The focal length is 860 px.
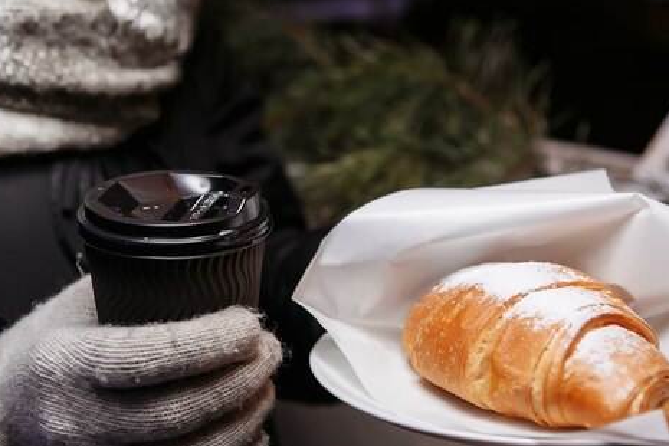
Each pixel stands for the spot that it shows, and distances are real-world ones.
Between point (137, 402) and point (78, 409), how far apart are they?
1.7 inches

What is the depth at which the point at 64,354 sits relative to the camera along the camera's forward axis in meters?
0.51

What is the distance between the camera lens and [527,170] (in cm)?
89

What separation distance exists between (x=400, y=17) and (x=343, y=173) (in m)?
1.14

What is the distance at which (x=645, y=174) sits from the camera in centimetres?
96

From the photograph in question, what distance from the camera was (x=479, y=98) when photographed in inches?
41.0

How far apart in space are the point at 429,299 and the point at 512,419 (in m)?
0.11

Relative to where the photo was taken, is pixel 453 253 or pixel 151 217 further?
pixel 453 253

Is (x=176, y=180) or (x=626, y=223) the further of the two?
(x=626, y=223)

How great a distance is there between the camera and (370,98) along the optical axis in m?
1.07

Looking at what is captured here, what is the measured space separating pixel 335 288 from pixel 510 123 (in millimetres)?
447

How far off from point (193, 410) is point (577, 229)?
0.98 ft

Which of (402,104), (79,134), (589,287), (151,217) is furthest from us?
(402,104)

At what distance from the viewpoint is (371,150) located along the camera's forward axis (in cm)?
94

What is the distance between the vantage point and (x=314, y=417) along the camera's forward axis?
1.07 meters

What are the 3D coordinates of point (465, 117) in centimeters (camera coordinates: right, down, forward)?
(16, -13, 102)

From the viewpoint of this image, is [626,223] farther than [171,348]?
Yes

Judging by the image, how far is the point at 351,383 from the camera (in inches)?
22.7

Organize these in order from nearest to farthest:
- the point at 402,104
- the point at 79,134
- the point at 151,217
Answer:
the point at 151,217
the point at 79,134
the point at 402,104

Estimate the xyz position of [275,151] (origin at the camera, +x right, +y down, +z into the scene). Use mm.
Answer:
(-64, -77, 937)

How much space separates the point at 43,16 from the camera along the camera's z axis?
0.70m

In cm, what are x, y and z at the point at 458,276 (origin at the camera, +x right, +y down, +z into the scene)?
(9, 4, 61)

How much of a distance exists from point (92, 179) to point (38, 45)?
0.12 metres
